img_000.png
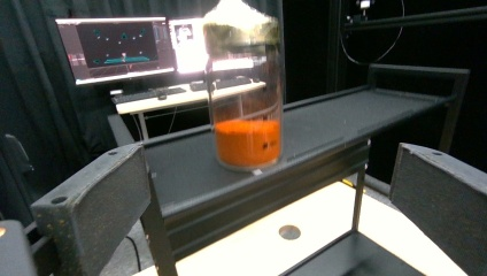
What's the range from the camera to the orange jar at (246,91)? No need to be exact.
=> About 0.2 metres.
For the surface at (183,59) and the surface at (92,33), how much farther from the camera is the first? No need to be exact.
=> About 0.3 metres.
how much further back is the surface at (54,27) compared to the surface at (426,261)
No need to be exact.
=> About 1.0 metres.
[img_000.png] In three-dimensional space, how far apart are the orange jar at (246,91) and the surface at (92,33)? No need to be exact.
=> About 1.6 metres.
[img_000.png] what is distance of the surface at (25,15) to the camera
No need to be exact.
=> About 1.4 metres.
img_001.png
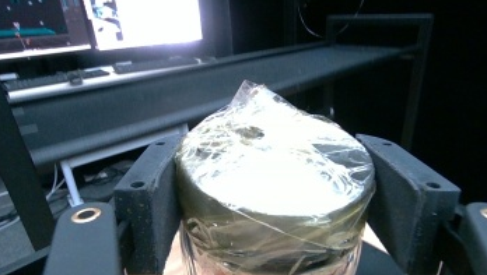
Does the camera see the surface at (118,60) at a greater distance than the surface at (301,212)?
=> Yes.
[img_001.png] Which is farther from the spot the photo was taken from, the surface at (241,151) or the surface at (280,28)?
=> The surface at (280,28).
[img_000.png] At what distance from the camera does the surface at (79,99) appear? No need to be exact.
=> About 1.6 metres.
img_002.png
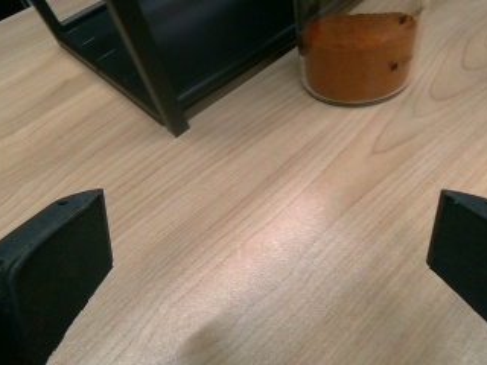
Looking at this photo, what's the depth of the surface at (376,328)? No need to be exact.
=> About 0.1 metres.
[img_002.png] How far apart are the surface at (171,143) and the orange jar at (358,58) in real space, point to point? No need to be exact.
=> About 0.1 metres.
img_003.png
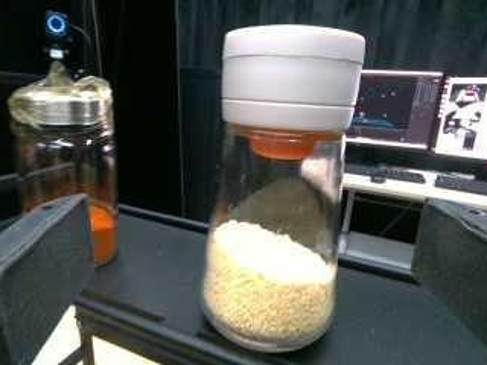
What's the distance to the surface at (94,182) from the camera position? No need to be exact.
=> About 0.2 metres.
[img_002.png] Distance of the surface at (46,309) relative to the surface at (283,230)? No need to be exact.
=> About 0.1 metres.
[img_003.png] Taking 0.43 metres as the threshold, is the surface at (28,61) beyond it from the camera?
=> Yes.
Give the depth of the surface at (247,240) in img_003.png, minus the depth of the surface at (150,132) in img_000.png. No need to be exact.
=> -1.4 metres.
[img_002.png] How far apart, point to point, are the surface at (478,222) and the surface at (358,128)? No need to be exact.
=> About 0.1 metres.
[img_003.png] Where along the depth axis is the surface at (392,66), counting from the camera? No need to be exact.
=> About 1.7 metres.
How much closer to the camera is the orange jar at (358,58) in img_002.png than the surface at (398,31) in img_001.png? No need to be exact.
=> 0.9 metres.
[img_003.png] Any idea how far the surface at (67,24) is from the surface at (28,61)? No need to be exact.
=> About 0.2 metres.
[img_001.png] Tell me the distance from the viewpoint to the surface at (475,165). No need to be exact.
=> About 1.0 metres.
